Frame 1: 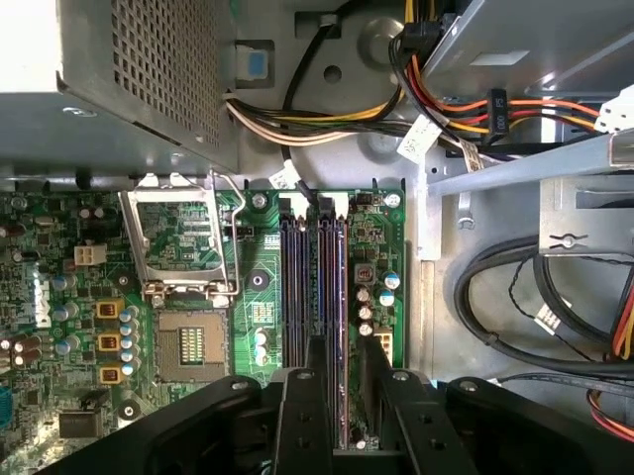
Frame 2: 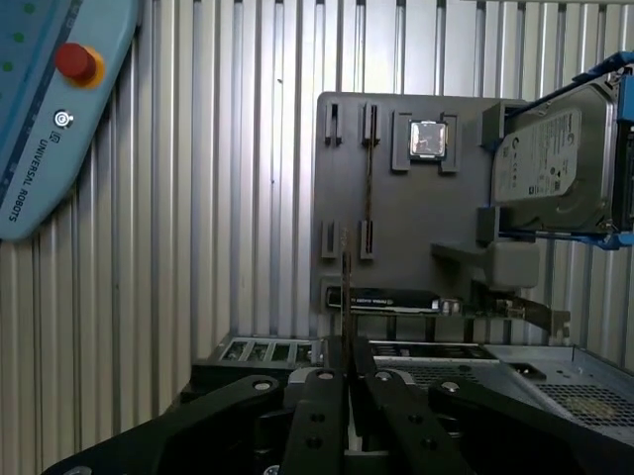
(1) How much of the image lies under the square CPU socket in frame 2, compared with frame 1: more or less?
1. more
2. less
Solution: 1. more
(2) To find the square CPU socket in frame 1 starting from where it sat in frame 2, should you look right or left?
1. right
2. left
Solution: 2. left
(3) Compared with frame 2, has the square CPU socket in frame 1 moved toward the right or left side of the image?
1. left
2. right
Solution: 1. left
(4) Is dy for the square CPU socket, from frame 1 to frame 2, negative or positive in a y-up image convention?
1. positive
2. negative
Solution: 1. positive
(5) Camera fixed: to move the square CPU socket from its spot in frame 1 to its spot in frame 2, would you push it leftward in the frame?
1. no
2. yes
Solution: 1. no
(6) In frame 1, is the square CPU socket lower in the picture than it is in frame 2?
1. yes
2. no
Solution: 1. yes
